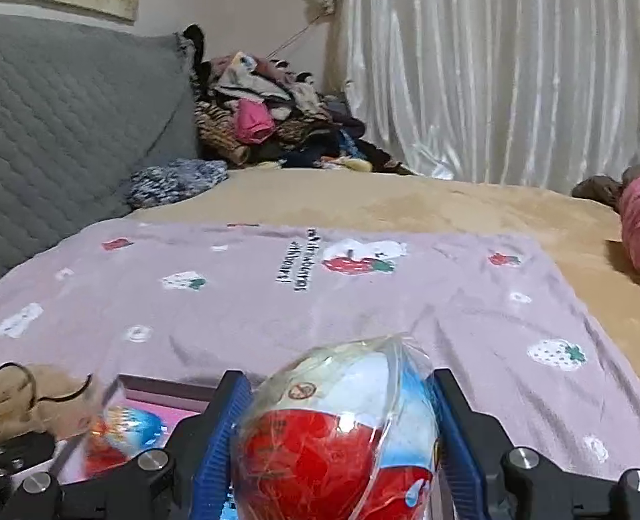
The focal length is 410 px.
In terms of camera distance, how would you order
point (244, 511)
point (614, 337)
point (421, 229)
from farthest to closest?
point (421, 229)
point (614, 337)
point (244, 511)

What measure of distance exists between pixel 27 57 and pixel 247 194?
2.456 feet

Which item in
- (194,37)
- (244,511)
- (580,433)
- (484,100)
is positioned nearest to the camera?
(244,511)

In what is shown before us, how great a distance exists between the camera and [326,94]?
2.400 metres

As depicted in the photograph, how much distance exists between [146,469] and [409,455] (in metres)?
0.053

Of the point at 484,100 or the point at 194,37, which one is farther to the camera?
the point at 484,100

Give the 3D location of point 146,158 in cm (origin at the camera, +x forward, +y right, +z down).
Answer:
(122.3, -56.3, -33.0)

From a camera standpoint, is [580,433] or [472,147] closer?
[580,433]

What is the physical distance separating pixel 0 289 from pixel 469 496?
0.738 metres

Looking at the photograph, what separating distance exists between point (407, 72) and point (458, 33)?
40.5 cm

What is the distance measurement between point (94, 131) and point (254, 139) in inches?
28.90

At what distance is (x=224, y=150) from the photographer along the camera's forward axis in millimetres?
1598

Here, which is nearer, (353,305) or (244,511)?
(244,511)

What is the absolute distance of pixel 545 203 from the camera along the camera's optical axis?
118.4 cm

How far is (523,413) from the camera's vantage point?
34.1 cm

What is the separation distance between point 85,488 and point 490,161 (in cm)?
262.1

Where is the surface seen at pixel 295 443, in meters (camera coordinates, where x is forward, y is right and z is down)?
(0.075, -0.005, 0.036)

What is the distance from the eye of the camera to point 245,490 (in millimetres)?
77

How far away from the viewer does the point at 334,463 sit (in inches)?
2.80

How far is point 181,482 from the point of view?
6.6 centimetres

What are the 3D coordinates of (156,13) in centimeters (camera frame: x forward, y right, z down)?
(155.6, -77.0, -114.7)

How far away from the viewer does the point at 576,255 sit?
0.751 meters

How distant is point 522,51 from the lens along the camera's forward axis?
208.8 centimetres
